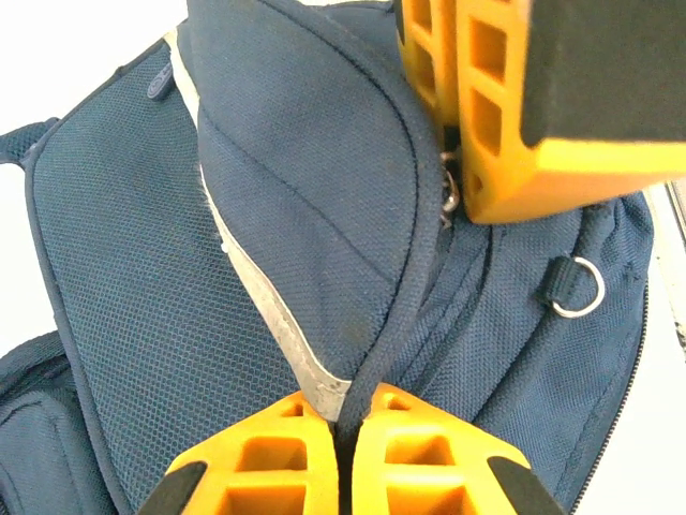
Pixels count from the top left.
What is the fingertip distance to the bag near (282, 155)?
approximately 57 millimeters
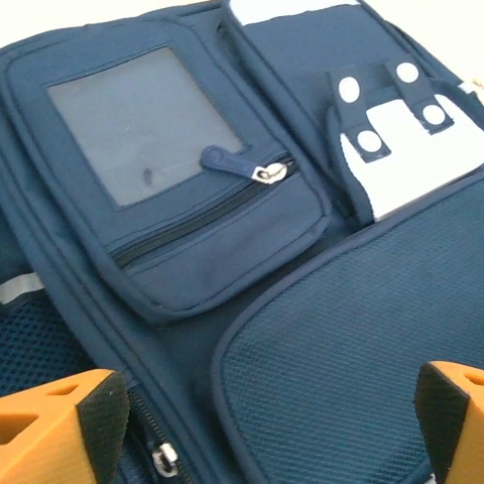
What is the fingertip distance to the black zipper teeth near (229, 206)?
approximately 120 millimeters
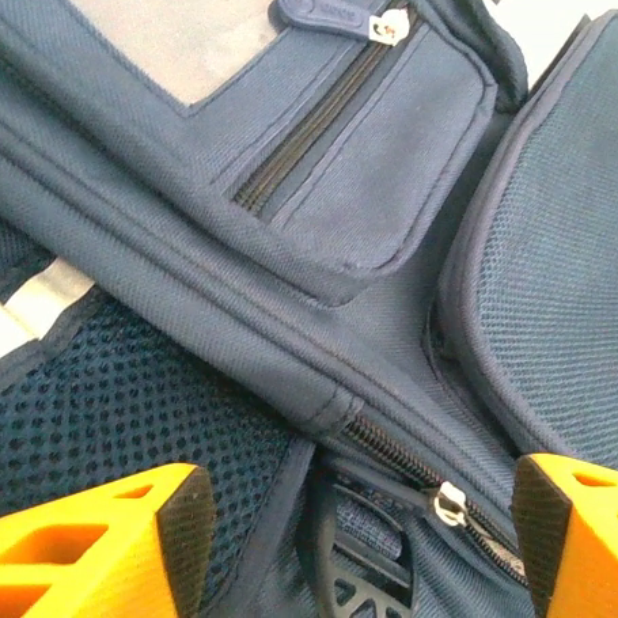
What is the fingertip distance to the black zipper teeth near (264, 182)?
approximately 73 millimeters
